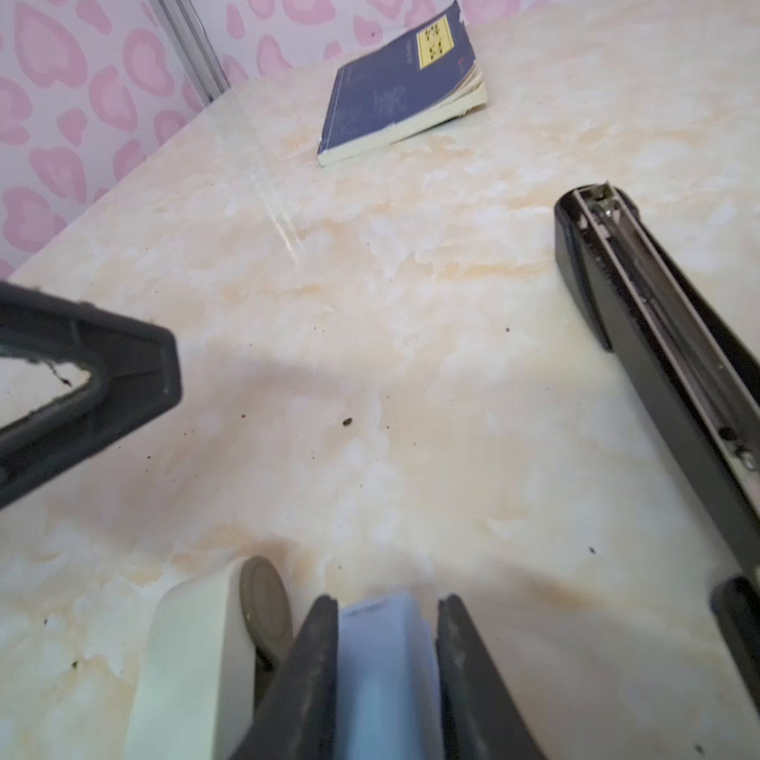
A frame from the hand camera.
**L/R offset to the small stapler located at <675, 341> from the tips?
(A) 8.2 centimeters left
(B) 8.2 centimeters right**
(B)

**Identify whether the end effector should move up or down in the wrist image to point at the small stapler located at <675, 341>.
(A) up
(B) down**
(A)

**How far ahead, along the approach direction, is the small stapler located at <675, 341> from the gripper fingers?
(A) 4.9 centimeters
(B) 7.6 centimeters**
(A)

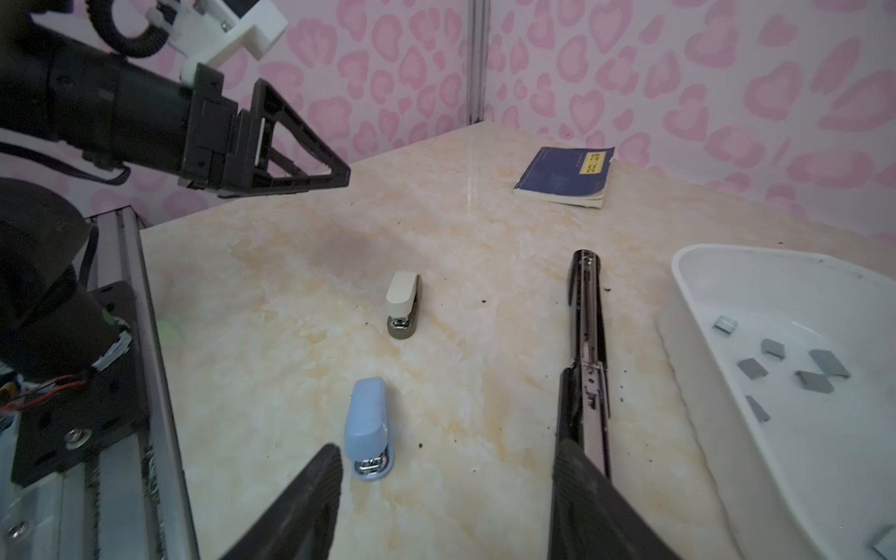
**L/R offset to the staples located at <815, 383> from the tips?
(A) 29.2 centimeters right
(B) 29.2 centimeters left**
(A)

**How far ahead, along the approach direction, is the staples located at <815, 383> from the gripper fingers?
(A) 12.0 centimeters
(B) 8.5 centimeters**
(A)

